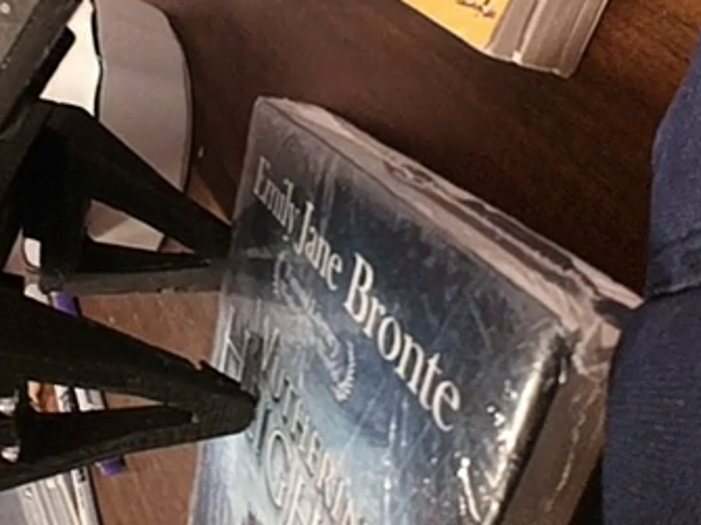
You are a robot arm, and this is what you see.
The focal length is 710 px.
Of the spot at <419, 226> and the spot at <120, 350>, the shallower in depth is the spot at <419, 226>.
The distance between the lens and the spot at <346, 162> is 15.2 cm.
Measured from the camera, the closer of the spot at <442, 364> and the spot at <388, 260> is the spot at <442, 364>.
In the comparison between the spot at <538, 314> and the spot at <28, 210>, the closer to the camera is the spot at <538, 314>.
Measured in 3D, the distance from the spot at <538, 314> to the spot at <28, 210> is 17.7 cm.
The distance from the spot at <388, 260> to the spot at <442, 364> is 2.8 cm.
